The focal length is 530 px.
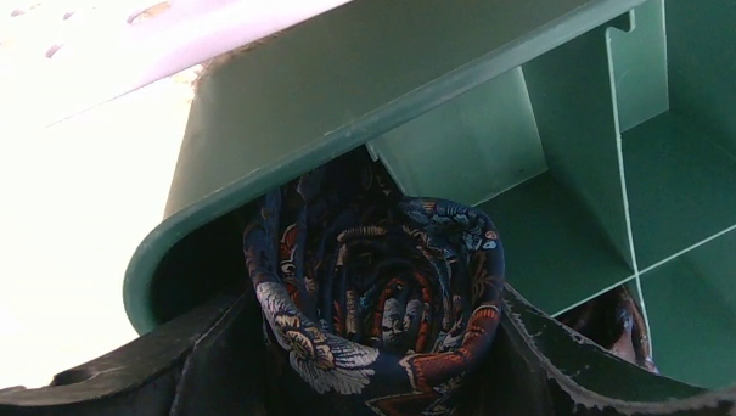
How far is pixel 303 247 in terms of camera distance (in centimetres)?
11.9

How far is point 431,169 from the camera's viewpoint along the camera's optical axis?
0.694 ft

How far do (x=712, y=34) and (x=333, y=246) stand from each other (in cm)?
14.7

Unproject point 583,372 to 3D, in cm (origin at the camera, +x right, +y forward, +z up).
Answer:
(3.0, 7.1, -2.3)

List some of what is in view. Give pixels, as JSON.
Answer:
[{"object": "rolled tie", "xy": [380, 302]}]

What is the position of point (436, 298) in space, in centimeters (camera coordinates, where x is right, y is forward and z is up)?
(1.6, 12.0, -2.0)

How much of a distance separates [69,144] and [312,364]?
0.129m

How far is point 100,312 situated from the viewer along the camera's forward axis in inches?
8.84

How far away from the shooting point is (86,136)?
0.175 metres

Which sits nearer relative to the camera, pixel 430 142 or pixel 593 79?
pixel 593 79

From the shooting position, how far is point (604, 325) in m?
0.187

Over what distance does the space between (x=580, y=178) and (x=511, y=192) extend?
0.133 ft

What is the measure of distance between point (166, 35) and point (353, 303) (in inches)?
2.73

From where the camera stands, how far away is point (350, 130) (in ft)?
0.309

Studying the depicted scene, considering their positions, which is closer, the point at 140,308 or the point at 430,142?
the point at 140,308

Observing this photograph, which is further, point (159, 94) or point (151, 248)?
point (159, 94)

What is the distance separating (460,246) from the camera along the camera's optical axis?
0.121 meters

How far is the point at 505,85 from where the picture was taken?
0.193 meters
